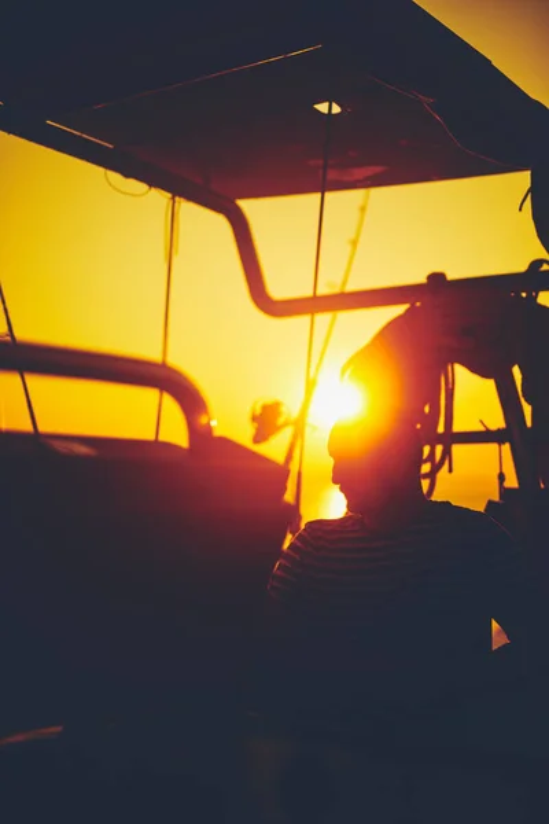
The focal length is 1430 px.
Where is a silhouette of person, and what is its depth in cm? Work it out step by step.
Pixel: (397, 584)
Edges: (361, 419), (422, 702)
Span in the image = √((422 - 361)² + (702 - 419)²) = 289 px
True span ≈ 57.8 cm
Distance from the camera = focal length · true span / span in the image = 1430 · 57.8 / 289 = 286.0 cm
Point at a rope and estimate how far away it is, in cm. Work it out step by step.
Pixel: (312, 335)
Edges: (295, 529), (328, 105)
Span in the image = √((328 - 295)² + (529 - 105)²) = 425 px
True span ≈ 138.3 cm
Distance from the camera = focal length · true span / span in the image = 1430 · 138.3 / 425 = 465.3 cm
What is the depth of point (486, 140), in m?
3.258
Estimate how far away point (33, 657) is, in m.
2.005
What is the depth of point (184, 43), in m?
3.058
